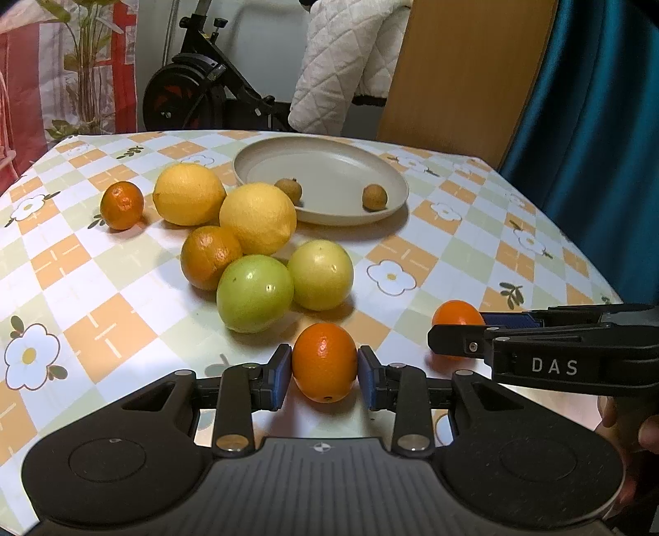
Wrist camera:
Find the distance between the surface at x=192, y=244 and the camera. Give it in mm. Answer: 187mm
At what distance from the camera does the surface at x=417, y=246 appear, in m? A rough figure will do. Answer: 0.30m
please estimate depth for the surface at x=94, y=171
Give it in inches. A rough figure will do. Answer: 12in
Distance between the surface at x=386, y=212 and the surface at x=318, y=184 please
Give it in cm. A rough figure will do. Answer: 10cm
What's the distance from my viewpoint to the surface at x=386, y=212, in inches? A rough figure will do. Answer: 11in
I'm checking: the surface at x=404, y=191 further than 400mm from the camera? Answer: No
